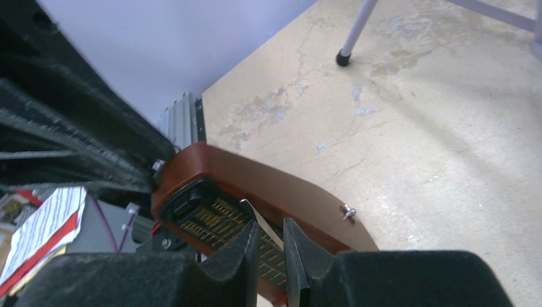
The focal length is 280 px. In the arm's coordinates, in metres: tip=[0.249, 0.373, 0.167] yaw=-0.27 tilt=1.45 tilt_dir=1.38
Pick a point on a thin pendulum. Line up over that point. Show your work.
Thin pendulum: at (268, 229)
Going straight down, the gripper lands at: (364, 287)
Offset right in the picture ≈ -0.010 m
Offset up in the picture ≈ 0.005 m
Picture right, in the arm's axes = (cos(yaw), sin(yaw)) = (cos(-0.27), sin(-0.27)) = (0.964, -0.267)
Picture up, in the arm's axes = (-sin(yaw), cos(yaw)) = (0.267, 0.964)
Move = offset right × picture right + offset up × picture up = -0.010 × (0.964, -0.267) + 0.005 × (0.267, 0.964) = (-0.008, 0.007) m
New position = tip + move = (0.249, 0.373) + (-0.008, 0.007) = (0.241, 0.380) m
Length of the move = √((-0.008)² + 0.007²) = 0.011 m
Already lined up (within 0.02 m)? 0.011 < 0.02, so yes
